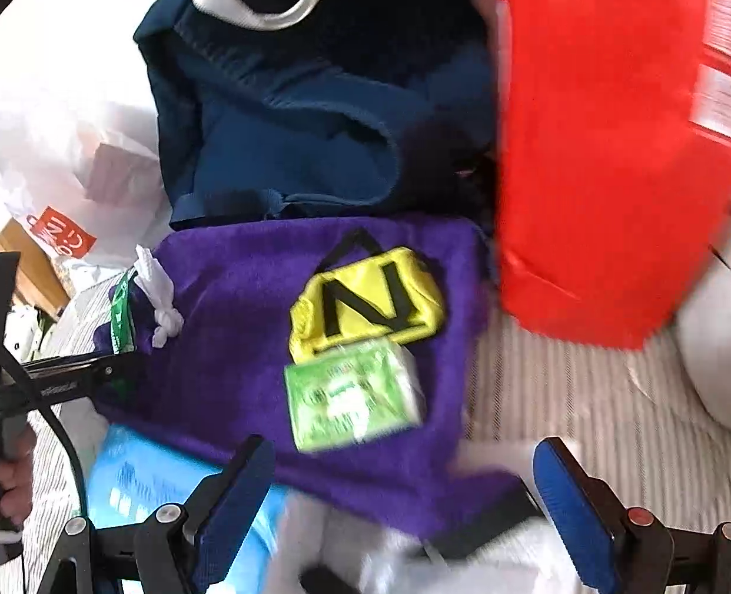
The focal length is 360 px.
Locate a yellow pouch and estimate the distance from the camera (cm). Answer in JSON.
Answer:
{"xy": [368, 300], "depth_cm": 25.5}

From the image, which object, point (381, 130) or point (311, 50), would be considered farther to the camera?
point (311, 50)

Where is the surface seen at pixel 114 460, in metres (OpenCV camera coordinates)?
(-0.161, 0.094, 0.169)

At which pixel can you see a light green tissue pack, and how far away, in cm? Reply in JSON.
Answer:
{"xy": [354, 400], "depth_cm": 19.8}

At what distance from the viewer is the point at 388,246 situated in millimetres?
281

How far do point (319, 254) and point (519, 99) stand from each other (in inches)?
8.29

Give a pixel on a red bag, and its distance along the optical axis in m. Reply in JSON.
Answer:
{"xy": [620, 136], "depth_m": 0.111}

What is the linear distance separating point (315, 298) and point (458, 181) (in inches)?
5.59

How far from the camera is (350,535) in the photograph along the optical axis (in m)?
0.17

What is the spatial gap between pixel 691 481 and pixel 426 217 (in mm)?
270

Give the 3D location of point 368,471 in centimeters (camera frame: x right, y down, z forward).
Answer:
(0.0, 9.1, 17.5)

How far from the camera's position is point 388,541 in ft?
0.54

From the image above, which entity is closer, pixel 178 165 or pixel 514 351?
pixel 514 351

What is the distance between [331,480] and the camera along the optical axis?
0.537 feet

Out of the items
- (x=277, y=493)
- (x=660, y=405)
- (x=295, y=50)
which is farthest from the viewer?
(x=295, y=50)

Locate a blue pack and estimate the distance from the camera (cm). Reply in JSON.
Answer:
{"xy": [144, 471], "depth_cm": 16.1}

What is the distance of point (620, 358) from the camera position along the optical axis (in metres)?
0.20

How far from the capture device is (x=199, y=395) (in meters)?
0.25

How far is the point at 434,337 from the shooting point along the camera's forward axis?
23.3 centimetres

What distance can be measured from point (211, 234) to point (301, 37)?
20.6 centimetres

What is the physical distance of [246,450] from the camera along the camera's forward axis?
95mm
